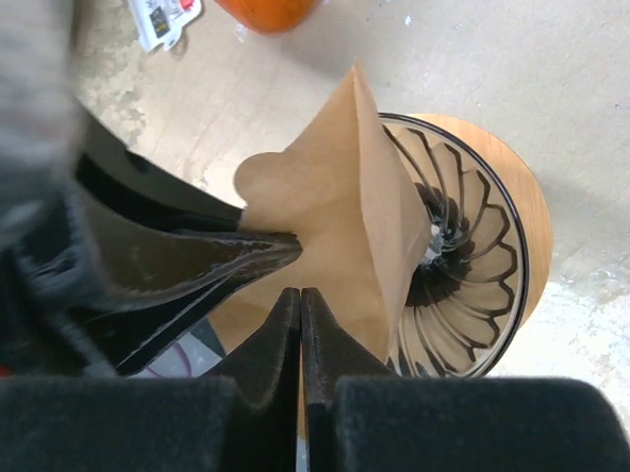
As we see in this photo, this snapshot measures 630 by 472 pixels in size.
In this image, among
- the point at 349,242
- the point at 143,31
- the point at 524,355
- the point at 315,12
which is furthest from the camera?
the point at 143,31

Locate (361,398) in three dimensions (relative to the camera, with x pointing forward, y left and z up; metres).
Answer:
(0.033, -0.003, -0.012)

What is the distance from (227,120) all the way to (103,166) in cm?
35.1

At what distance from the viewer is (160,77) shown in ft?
1.526

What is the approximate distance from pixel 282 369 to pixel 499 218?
0.100 metres

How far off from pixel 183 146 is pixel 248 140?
0.080 meters

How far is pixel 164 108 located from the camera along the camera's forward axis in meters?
0.468

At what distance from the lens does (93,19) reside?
1.638 feet

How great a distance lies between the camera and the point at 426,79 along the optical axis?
13.58 inches

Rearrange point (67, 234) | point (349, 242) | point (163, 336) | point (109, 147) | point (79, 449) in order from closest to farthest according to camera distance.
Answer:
point (79, 449) → point (67, 234) → point (109, 147) → point (163, 336) → point (349, 242)

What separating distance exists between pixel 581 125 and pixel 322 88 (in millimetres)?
192

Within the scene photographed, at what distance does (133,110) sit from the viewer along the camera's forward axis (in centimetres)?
48.8

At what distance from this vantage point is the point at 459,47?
13.04 inches

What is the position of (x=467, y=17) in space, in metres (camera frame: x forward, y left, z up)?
(0.326, -0.106, 0.152)

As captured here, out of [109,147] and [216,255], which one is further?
[216,255]

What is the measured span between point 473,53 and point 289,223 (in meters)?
0.237

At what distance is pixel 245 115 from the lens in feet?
1.388

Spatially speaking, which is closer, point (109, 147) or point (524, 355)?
point (109, 147)

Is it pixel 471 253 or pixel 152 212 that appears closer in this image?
pixel 152 212

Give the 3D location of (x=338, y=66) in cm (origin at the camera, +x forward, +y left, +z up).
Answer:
(37.5, -1.9, 13.6)

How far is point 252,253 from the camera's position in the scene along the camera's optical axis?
0.479 feet

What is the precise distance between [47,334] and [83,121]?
0.154ft

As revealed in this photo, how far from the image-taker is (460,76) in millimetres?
334
